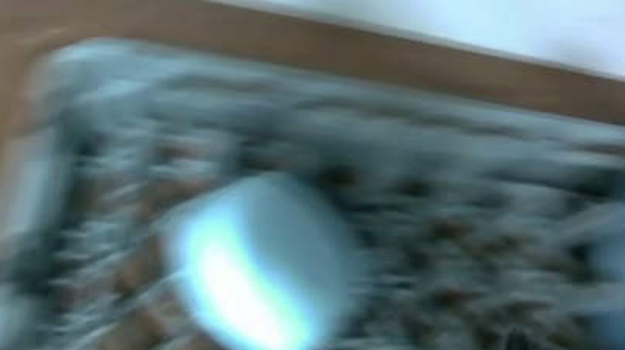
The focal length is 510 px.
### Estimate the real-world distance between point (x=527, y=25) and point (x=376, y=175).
20.3 centimeters

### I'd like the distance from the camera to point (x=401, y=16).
48.4 centimeters

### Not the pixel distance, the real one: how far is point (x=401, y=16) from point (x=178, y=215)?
27.7 centimeters

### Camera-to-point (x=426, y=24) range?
49.0 centimeters

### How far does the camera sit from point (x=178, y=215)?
37.0 centimeters

